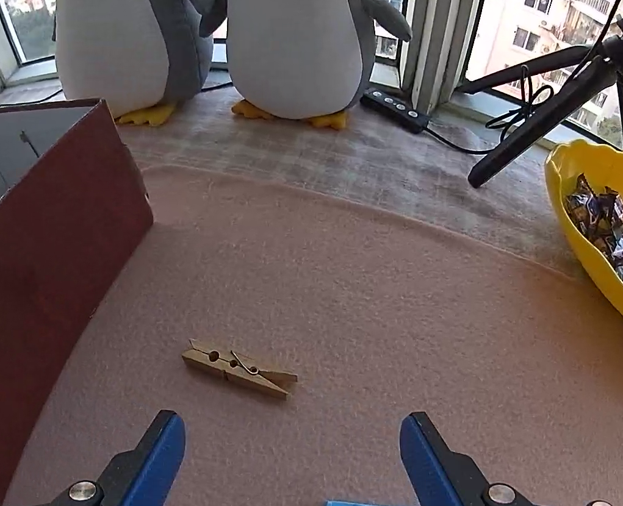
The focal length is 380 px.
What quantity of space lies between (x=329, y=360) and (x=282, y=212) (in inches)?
4.26

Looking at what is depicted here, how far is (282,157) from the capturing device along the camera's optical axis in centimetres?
29.2

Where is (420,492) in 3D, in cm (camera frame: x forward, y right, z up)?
(8.3, 3.1, -6.2)

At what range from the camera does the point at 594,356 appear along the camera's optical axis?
0.193 meters

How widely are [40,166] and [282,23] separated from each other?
0.202 meters

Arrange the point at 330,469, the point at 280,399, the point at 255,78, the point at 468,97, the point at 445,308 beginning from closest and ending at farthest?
1. the point at 330,469
2. the point at 280,399
3. the point at 445,308
4. the point at 255,78
5. the point at 468,97

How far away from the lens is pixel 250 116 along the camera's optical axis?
0.327 m

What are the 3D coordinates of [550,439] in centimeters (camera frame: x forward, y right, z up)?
(16.1, 13.8, -9.7)

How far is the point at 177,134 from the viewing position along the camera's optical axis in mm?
316

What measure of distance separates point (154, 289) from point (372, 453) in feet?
0.508

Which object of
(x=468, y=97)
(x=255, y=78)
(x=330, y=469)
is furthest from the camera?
(x=468, y=97)

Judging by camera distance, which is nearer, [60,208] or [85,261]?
[60,208]

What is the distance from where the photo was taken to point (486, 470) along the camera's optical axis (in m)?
0.153

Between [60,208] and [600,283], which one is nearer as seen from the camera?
[60,208]

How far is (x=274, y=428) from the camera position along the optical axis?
166mm

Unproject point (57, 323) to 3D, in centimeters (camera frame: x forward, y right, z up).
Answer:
(17.0, -13.9, -3.3)

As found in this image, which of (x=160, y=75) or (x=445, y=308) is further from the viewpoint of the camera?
(x=160, y=75)

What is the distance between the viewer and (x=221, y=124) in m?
0.324

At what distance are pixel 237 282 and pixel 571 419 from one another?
219 millimetres

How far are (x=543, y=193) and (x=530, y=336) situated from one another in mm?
155

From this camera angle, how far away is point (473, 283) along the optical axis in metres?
0.223

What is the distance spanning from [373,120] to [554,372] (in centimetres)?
25.7

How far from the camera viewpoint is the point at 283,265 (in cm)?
22.6
